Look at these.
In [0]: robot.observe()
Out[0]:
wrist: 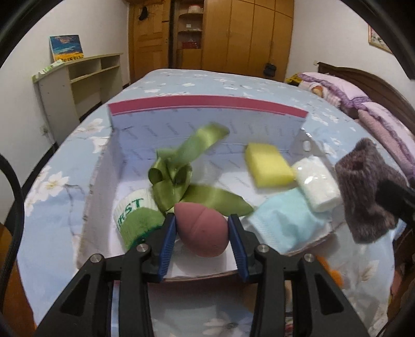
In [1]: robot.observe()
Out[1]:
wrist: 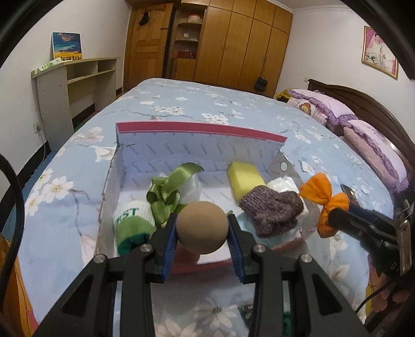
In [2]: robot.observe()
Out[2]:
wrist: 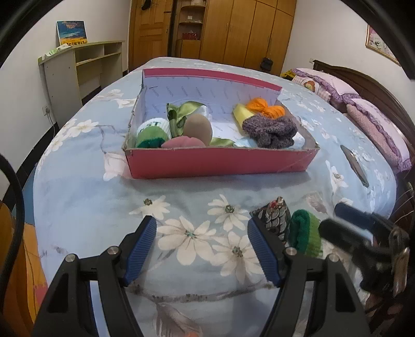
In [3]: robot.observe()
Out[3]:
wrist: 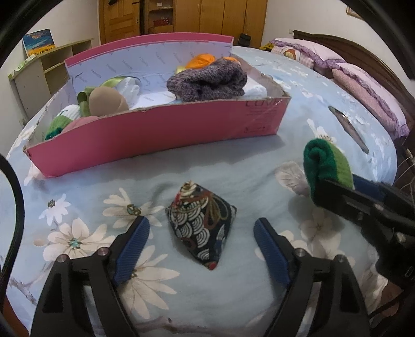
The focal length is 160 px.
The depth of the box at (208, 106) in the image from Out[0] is 17.5 cm.
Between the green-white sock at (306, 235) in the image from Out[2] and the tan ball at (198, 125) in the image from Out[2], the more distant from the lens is the tan ball.
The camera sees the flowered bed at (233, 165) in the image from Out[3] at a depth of 13.6 cm.
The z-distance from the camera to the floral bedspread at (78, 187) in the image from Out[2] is 15.1 cm.
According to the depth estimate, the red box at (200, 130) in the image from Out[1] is 22.0 cm from the camera.
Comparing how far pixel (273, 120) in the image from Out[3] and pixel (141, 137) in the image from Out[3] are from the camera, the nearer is pixel (141, 137) in the image from Out[3].
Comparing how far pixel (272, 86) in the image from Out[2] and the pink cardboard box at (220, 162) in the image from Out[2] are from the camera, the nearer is the pink cardboard box at (220, 162) in the image from Out[2].
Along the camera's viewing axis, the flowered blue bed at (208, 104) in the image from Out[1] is 62.7 cm out.
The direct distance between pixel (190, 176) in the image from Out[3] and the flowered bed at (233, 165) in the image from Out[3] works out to 3.9 cm.
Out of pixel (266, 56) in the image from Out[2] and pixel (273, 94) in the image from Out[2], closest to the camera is pixel (273, 94) in the image from Out[2].
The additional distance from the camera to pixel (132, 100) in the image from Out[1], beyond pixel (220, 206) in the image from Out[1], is 32.3 cm.
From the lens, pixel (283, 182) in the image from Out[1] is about 23.3 cm away.
